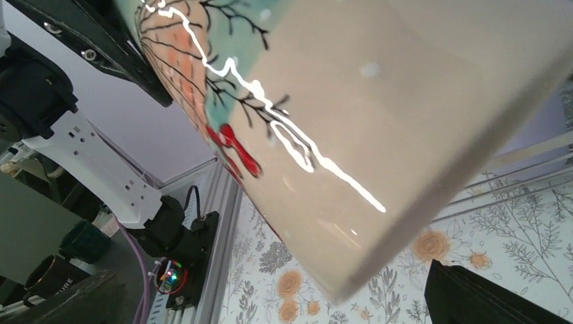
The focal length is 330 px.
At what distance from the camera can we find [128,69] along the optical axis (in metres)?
0.121

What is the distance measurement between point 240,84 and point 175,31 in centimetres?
3.6

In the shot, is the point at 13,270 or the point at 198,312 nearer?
the point at 198,312

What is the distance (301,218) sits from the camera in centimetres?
6.6

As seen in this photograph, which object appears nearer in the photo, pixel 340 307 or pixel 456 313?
pixel 456 313

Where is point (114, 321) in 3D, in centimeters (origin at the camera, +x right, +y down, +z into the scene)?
(-4.8, 4.4, 8.8)

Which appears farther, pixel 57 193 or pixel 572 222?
pixel 57 193

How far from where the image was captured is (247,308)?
1.552ft

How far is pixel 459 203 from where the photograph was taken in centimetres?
40.9

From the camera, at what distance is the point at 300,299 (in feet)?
1.432

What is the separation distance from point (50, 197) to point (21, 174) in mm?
312

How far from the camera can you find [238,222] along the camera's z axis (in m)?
0.627

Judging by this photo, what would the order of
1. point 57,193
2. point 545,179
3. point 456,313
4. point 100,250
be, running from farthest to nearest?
1. point 57,193
2. point 100,250
3. point 545,179
4. point 456,313

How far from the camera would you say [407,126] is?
0.167 feet

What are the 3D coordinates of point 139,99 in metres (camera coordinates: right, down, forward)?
(-0.339, -0.143, 0.752)

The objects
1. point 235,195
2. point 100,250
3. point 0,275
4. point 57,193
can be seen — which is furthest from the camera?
point 57,193

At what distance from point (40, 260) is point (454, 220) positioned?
310.9 centimetres

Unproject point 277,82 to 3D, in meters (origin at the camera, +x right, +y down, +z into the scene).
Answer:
(-0.002, -0.015, 0.064)

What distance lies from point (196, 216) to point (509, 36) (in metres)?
0.716

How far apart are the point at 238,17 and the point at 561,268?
380 mm

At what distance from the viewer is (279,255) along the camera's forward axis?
51.3 cm

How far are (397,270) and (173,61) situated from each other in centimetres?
37.5

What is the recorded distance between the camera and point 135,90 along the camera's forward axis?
734 millimetres
